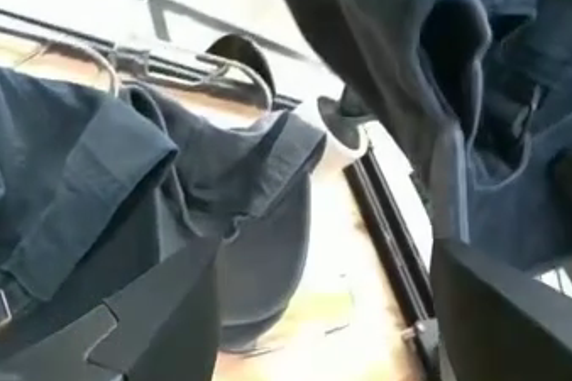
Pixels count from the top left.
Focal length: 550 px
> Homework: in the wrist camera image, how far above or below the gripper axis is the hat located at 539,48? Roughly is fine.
up 28 mm
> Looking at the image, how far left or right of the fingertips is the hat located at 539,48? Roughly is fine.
right 85 mm
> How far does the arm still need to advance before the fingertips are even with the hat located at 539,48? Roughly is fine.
116 mm
